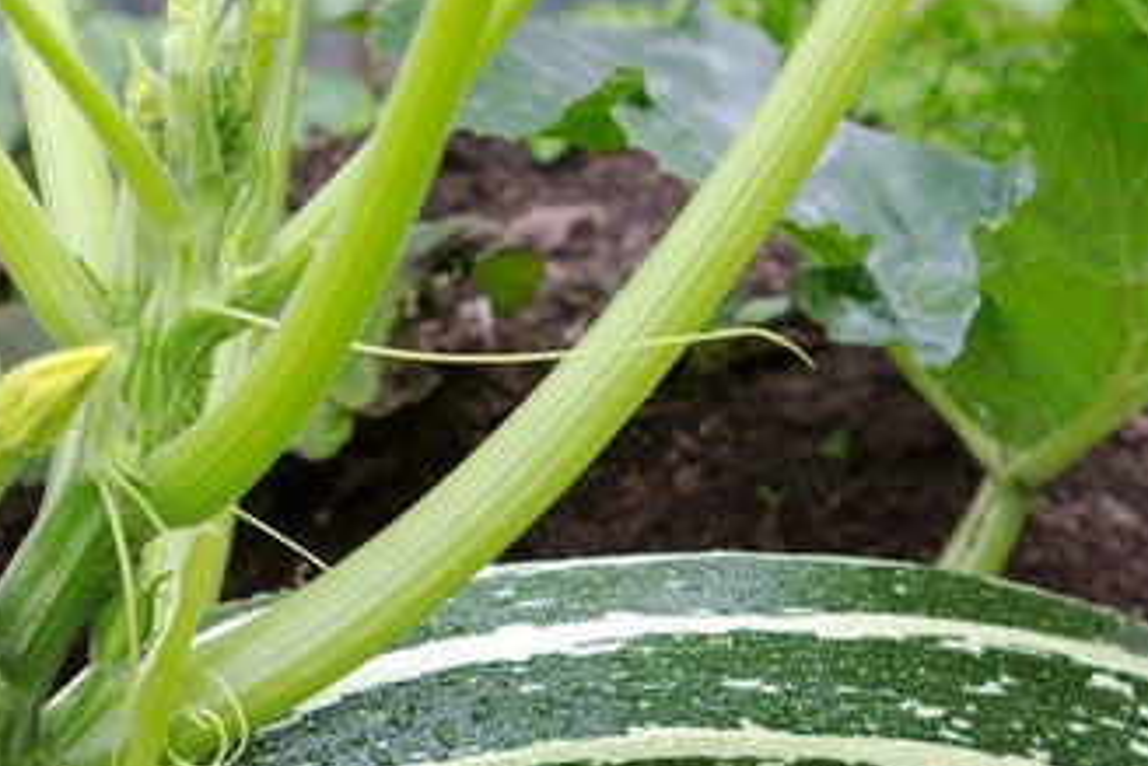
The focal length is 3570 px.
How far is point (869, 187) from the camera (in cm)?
98.5
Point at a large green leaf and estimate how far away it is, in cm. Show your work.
Pixel: (838, 208)
Edges: (516, 33), (971, 271)
Span in the image = sqrt((971 - 516)**2 + (271 - 33)**2) = 513 px
True span ~ 14.0 cm
Distance from the camera = focal length * true span / span in the image = 3570 * 14.0 / 513 = 97.4 cm
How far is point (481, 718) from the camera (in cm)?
89.7
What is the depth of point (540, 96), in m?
0.963
